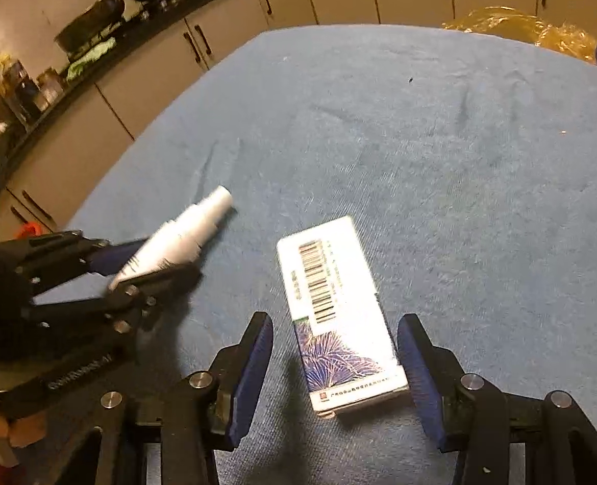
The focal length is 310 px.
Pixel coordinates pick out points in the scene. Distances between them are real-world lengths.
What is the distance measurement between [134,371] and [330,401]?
0.137 meters

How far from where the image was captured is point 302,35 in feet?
1.210

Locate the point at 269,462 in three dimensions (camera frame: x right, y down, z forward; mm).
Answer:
(-16, 100, 118)

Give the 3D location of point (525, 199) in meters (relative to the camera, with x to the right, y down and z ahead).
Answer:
(0.132, -0.025, 0.146)

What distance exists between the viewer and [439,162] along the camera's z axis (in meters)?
0.179

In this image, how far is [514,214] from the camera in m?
0.144

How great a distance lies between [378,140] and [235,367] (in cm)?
17.8

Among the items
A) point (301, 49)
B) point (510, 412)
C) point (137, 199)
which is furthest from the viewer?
point (301, 49)

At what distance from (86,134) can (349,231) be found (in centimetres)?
94.7

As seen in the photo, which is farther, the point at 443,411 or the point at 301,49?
the point at 301,49

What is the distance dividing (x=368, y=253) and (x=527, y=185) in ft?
0.360

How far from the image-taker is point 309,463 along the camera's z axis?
0.113 metres

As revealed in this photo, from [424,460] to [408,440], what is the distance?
0.47 inches

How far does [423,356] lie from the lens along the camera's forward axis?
0.083 metres

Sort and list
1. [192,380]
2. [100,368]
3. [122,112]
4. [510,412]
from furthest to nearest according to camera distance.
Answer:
[122,112] → [100,368] → [192,380] → [510,412]

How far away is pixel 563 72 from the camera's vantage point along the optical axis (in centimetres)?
19.6

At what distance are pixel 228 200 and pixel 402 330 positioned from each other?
0.143 m

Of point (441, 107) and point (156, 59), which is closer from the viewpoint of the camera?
point (441, 107)

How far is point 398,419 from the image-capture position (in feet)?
0.369

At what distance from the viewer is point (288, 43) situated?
364mm

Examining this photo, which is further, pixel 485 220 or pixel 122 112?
pixel 122 112

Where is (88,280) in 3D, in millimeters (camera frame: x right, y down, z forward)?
(-182, 32, 223)

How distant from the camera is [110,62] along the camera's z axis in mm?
698
